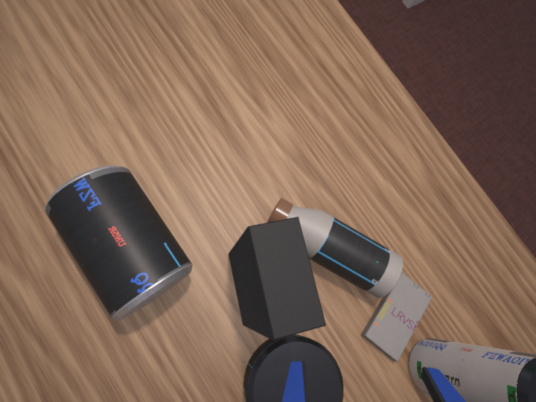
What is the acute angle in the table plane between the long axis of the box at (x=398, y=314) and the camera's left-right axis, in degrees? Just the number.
53

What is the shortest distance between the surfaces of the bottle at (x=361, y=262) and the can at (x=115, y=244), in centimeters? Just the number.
8.1

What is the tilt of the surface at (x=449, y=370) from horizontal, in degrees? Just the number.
90

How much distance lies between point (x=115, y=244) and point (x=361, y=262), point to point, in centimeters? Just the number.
21.1

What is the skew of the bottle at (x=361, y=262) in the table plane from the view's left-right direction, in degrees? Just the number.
28

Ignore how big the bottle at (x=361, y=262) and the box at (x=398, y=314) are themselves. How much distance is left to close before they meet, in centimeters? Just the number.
1.4

